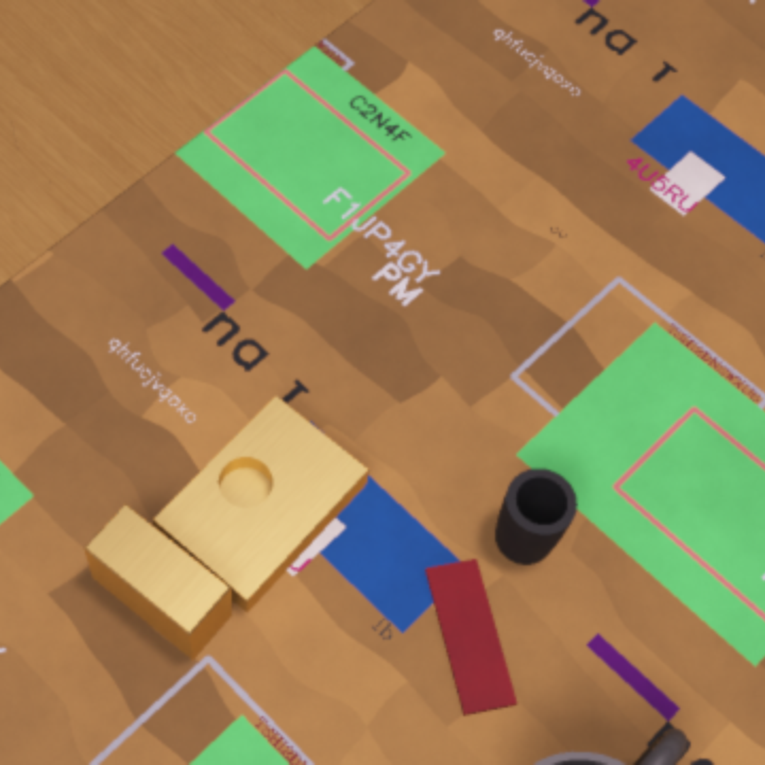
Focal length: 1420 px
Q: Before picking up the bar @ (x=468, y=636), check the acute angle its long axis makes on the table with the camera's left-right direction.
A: approx. 76°
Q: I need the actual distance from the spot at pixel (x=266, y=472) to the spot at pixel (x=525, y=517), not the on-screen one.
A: approx. 12.6 centimetres
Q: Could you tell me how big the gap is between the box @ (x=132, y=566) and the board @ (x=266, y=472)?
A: approx. 0.6 centimetres
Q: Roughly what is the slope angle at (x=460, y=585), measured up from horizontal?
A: approx. 0°
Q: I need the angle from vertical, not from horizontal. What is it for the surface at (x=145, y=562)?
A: approx. 90°
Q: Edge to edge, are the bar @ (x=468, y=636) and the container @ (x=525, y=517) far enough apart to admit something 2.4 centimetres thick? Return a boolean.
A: false
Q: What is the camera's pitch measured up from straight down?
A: approx. 27°
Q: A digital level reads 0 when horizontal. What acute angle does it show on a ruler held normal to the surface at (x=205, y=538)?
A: approx. 90°
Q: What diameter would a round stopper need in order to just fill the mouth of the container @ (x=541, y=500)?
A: approx. 2.3 centimetres
